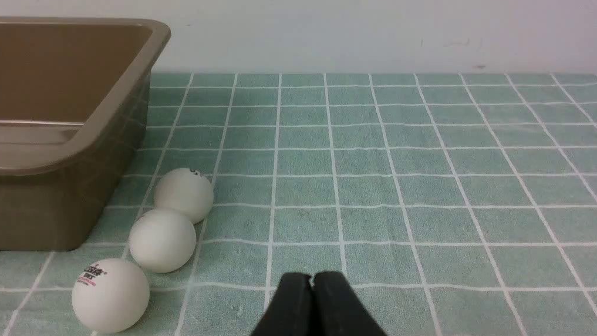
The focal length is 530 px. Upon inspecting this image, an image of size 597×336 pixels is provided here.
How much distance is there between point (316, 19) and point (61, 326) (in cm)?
38.6

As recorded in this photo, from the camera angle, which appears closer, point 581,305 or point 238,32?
point 581,305

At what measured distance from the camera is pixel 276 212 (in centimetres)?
38.8

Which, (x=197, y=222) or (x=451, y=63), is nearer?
(x=197, y=222)

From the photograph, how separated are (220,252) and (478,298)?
0.164 metres

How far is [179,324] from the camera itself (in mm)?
303

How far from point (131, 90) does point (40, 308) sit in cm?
14.7

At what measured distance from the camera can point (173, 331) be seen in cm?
29.9

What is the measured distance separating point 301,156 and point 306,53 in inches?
6.90

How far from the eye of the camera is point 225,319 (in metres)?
0.307

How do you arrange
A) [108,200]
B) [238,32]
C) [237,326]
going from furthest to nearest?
[238,32] > [108,200] > [237,326]

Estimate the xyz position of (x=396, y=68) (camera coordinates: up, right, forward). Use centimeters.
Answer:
(11.0, 10.8, 58.9)

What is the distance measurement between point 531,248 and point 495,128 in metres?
0.159

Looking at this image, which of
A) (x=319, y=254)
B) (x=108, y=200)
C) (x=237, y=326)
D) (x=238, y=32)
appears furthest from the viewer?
(x=238, y=32)

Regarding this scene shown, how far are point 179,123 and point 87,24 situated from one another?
0.113 metres

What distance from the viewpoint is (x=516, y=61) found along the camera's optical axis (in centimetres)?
58.1

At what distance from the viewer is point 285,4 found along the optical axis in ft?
1.804

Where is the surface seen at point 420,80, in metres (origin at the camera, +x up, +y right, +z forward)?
(0.093, 0.129, 0.570)

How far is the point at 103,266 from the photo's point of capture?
0.947 feet

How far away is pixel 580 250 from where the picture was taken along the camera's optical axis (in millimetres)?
352

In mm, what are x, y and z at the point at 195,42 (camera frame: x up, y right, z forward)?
(136, -111, 576)

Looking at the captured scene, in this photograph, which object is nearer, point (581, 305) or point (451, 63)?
point (581, 305)

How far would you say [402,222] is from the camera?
377 millimetres
